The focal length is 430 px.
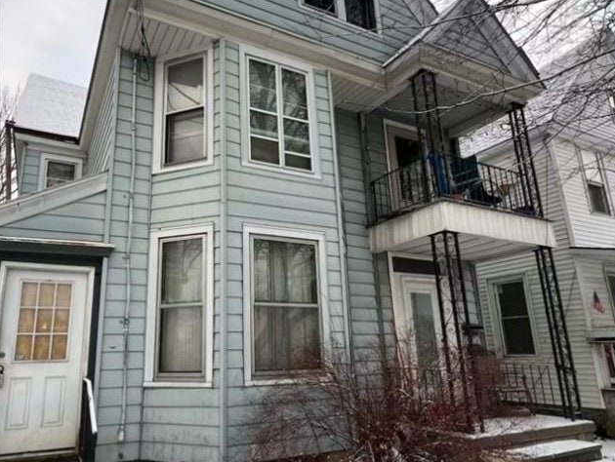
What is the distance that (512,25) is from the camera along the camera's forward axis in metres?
4.27

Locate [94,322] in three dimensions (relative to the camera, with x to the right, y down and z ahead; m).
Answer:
(-2.67, 1.14, 5.04)

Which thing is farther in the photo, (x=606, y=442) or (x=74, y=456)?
(x=606, y=442)

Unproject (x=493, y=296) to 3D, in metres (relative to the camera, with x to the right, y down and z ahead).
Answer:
(4.76, 1.74, 11.95)

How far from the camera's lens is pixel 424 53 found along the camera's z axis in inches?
281

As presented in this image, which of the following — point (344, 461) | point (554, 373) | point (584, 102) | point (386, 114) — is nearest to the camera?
point (584, 102)

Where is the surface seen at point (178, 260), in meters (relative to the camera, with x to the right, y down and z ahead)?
(-1.75, 0.40, 5.54)

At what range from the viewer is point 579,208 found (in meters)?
11.7

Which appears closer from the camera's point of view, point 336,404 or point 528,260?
point 336,404

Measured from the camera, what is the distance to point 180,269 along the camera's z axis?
5.51 m

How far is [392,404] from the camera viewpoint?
456 centimetres

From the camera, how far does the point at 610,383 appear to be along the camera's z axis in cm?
977

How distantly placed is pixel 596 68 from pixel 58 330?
647 centimetres

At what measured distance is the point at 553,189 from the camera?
11505mm

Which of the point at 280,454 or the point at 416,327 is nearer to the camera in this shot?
the point at 280,454

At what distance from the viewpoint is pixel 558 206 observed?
1143 cm

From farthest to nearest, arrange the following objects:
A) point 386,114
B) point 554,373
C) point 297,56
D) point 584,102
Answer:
point 554,373 → point 386,114 → point 297,56 → point 584,102

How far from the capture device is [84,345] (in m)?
4.94

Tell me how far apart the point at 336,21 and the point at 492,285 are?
8.01m

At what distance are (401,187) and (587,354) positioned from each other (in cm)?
574

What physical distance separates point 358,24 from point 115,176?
532cm

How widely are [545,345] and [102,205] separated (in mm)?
10284

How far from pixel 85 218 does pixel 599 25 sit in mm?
5753
